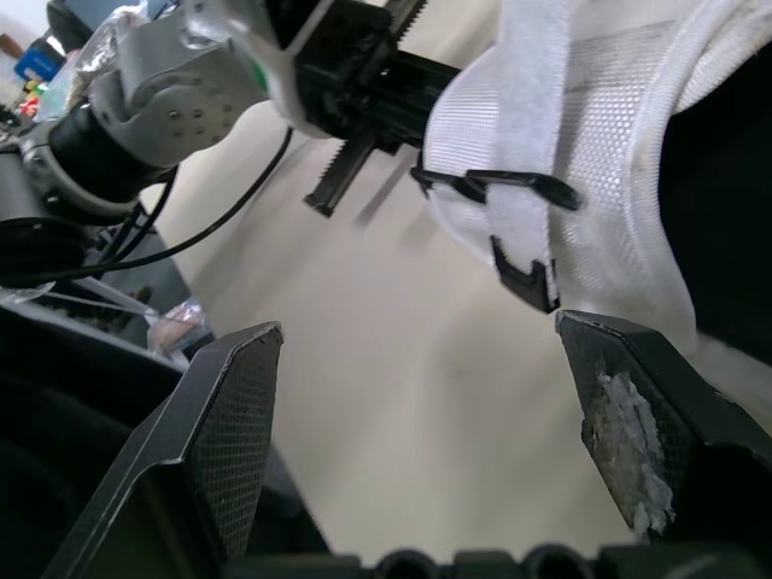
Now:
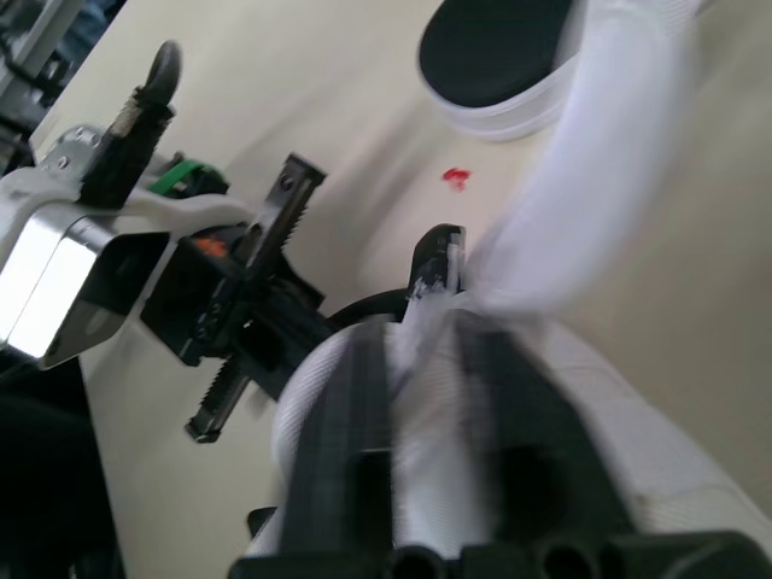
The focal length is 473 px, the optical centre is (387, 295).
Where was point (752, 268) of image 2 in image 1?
out of view
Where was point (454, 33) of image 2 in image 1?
out of view
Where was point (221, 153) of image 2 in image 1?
hidden
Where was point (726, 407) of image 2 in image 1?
out of view
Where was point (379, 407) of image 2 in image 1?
on the gripper
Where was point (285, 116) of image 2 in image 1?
hidden
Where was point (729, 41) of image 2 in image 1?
out of view
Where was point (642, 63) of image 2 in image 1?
out of view
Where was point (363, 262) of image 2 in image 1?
hidden
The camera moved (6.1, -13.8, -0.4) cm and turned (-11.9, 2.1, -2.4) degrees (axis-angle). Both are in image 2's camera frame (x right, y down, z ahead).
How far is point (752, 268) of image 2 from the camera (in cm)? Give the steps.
Same point in image 1: out of view, so can't triangulate
Estimated depth ≈ 13.3 cm
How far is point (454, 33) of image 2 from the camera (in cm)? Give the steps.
Same point in image 1: out of view, so can't triangulate
Estimated depth ≈ 20.4 cm
